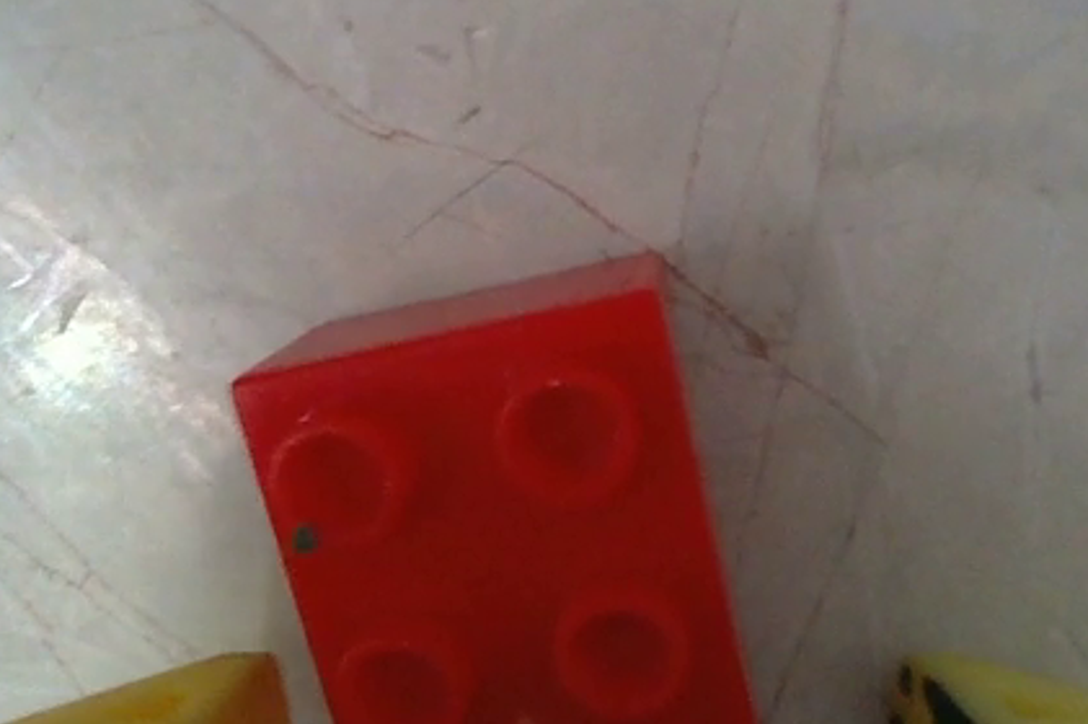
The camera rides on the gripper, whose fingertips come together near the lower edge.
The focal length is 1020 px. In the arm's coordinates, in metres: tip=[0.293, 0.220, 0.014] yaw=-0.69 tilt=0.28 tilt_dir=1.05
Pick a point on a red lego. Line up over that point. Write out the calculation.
Red lego: pixel (479, 477)
Where the gripper would land: (590, 707)
Error right in the image ≈ -0.007 m
Error up in the image ≈ 0.028 m
Image right, in the arm's axes = (cos(yaw), sin(yaw)) = (cos(-0.69), sin(-0.69)) = (0.771, -0.637)
Image up, in the arm's axes = (-sin(yaw), cos(yaw)) = (0.637, 0.771)
Move = error right * image right + error up * image up = -0.007 * (0.771, -0.637) + 0.028 * (0.637, 0.771) = (0.012, 0.026) m
New position = tip + move = (0.293, 0.220) + (0.012, 0.026) = (0.305, 0.246) m
Length of the move = sqrt(0.012^2 + 0.026^2) = 0.029 m
Lined up already (within 0.02 m)? 0.029 >= 0.02, so no
